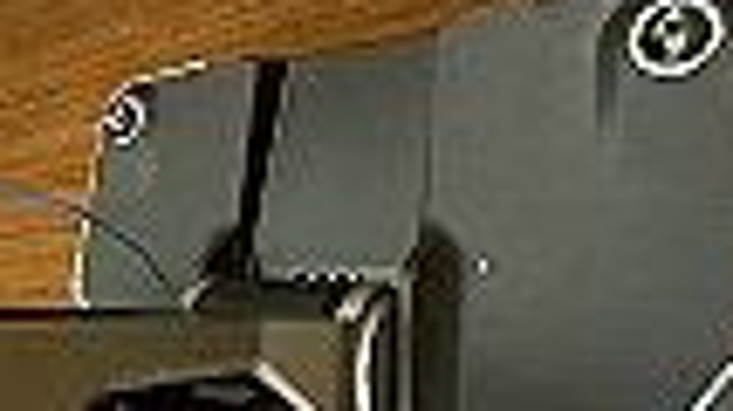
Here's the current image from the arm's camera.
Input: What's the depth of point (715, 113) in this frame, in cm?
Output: 44.2 centimeters
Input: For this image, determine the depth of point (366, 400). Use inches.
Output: 16.5 inches
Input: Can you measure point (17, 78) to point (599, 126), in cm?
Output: 103.1 centimeters
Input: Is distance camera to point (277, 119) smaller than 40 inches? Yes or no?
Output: yes
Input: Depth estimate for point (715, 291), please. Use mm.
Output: 419 millimeters
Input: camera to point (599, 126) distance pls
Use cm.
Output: 47.3 centimeters
